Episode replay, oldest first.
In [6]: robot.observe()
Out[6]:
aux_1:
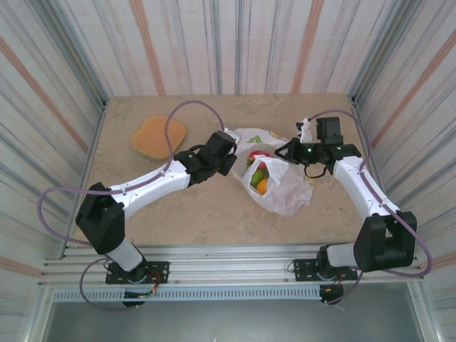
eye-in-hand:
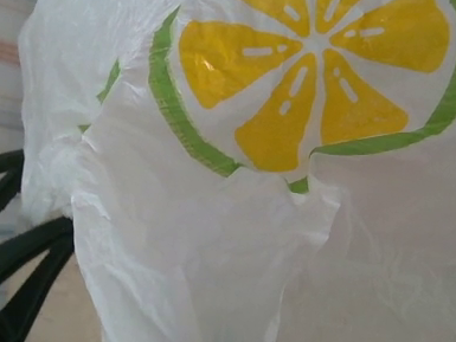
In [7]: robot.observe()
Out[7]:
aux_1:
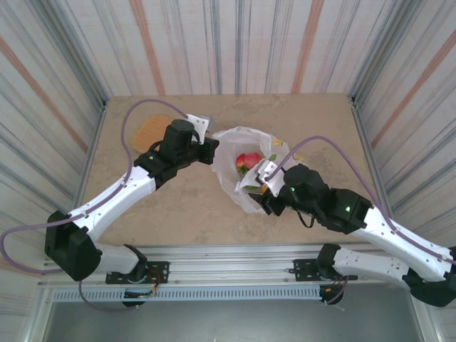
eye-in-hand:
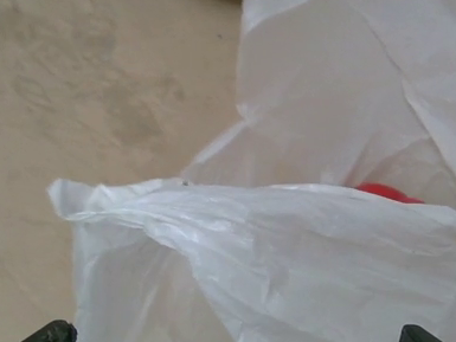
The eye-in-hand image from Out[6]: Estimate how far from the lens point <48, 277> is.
0.212 meters.
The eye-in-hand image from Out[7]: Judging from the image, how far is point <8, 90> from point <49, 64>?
0.046 meters.
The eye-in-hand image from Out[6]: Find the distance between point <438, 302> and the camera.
0.242 meters.
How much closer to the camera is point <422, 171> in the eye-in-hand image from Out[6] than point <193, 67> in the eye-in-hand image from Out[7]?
0.223 meters.
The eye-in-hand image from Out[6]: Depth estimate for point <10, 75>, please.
0.778 meters.
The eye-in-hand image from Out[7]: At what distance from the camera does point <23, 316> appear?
0.326 meters.
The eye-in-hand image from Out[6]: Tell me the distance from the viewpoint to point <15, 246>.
0.198 meters.
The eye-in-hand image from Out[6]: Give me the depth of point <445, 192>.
0.245 meters.
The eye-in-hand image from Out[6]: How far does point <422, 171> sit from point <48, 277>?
0.195 meters.
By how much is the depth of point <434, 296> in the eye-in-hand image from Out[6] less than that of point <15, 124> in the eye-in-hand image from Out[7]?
0.156 meters.
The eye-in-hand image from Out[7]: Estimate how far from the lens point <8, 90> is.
0.415 meters.
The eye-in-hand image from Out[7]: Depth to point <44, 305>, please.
0.332 meters.
